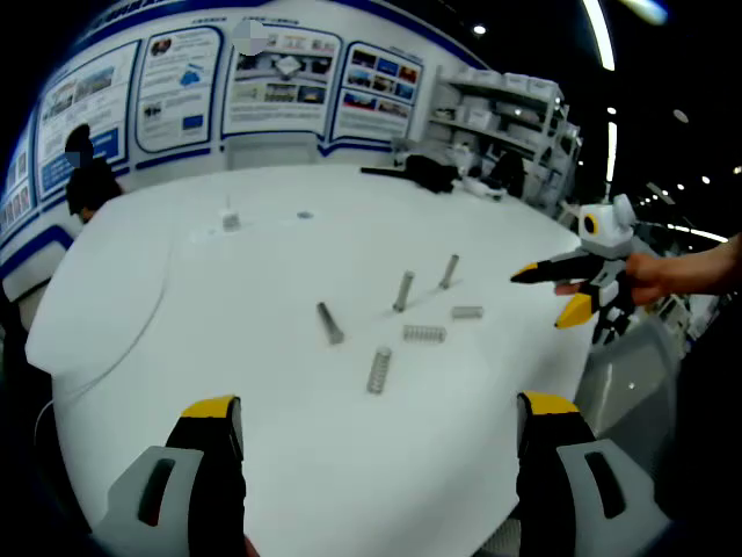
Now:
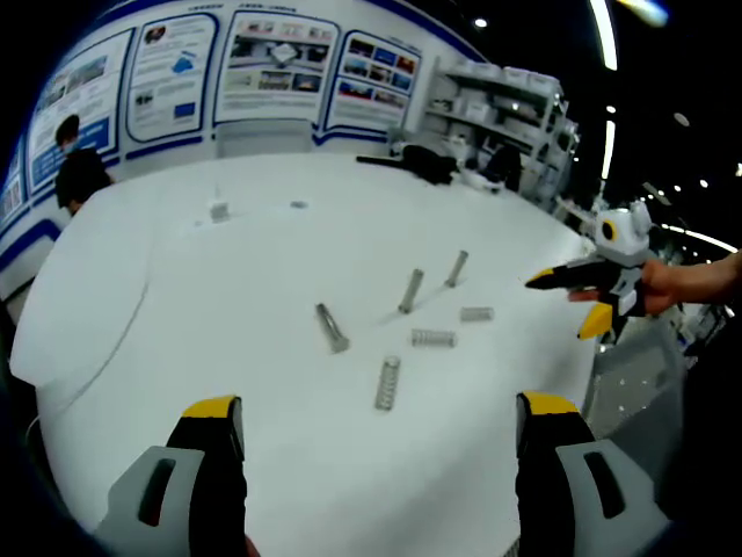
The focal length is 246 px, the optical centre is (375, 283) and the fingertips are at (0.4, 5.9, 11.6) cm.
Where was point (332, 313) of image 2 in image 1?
[331, 310]
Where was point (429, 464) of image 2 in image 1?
[424, 459]
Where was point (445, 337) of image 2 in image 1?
[435, 331]
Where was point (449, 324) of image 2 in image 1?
[440, 321]
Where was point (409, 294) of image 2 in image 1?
[402, 294]
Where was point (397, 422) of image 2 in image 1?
[389, 409]
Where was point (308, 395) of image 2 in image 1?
[308, 381]
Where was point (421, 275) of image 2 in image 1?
[412, 276]
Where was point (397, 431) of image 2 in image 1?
[389, 418]
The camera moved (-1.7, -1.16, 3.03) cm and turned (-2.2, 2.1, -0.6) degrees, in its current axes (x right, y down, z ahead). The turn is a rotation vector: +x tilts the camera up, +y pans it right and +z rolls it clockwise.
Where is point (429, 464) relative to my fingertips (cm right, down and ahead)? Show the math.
In image 1: (424, 459)
Lens distortion: too large to triangulate
Depth ≈ 15.7 cm
Right of the camera ≈ 4.4 cm
Down from the camera ≈ 14.7 cm
From the fingertips = (right, down, depth) - fingertips = (4.4, 14.7, 15.7) - (0.4, 5.9, 11.6) = (4.0, 8.8, 4.1) cm
If I closed now, would that point be between the fingertips? no
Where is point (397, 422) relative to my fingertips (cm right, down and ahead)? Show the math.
In image 1: (389, 409)
Lens distortion: too large to triangulate
Depth ≈ 18.4 cm
Right of the camera ≈ 1.9 cm
Down from the camera ≈ 11.8 cm
From the fingertips = (right, down, depth) - fingertips = (1.9, 11.8, 18.4) - (0.4, 5.9, 11.6) = (1.5, 5.9, 6.8) cm
If I closed now, would that point be between the fingertips? no
